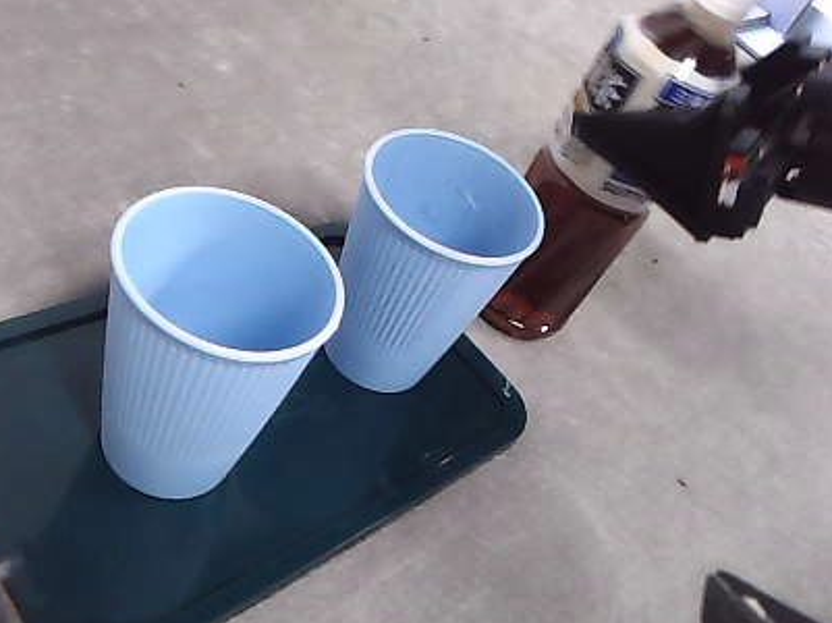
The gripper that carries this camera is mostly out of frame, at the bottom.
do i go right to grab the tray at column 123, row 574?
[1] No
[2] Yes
1
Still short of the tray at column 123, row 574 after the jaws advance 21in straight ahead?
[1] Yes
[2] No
2
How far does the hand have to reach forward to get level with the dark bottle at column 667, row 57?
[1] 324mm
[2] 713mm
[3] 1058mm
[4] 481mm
1
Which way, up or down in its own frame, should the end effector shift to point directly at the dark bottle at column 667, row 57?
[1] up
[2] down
1
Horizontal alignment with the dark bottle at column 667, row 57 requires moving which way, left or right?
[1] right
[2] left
1
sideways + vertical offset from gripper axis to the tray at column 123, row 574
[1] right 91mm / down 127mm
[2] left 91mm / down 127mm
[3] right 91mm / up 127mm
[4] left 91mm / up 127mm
2
